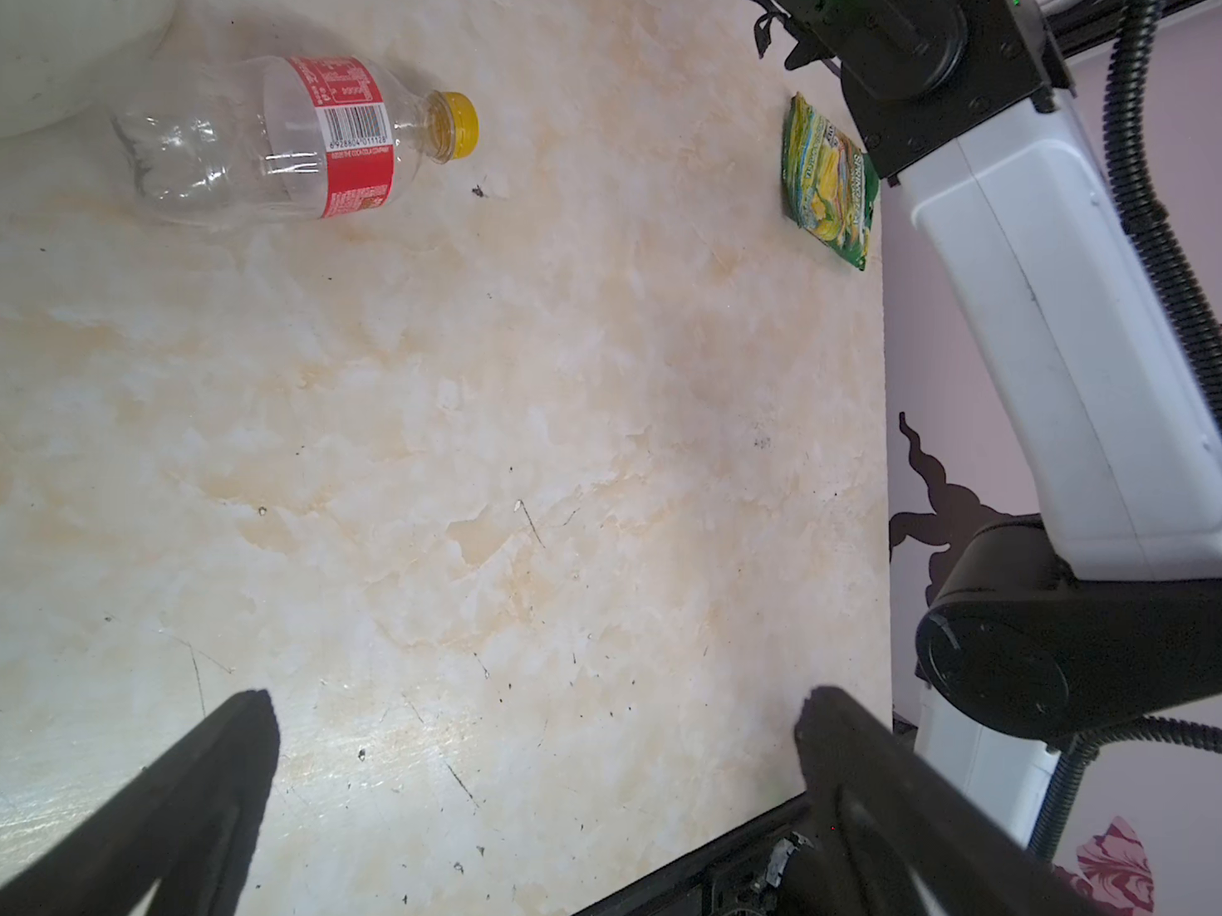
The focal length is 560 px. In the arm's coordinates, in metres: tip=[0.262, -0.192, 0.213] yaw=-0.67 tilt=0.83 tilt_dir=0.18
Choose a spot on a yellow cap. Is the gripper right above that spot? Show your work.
Yellow cap: pixel (463, 126)
Spot straight below the gripper: (268, 574)
Gap right in the image: about 0.071 m
Gap up in the image: about 0.208 m
Image right, in the arm's axes = (cos(yaw), sin(yaw)) = (cos(-0.67), sin(-0.67)) = (0.784, -0.621)
Image up, in the arm's axes = (-sin(yaw), cos(yaw)) = (0.621, 0.784)
Move = gap right * image right + gap up * image up = 0.071 * (0.784, -0.621) + 0.208 * (0.621, 0.784) = (0.185, 0.119) m
New position = tip + move = (0.262, -0.192) + (0.185, 0.119) = (0.447, -0.073) m
Distance to move = sqrt(0.185^2 + 0.119^2) = 0.220 m
Lined up (within 0.02 m)? 0.220 >= 0.02, so no
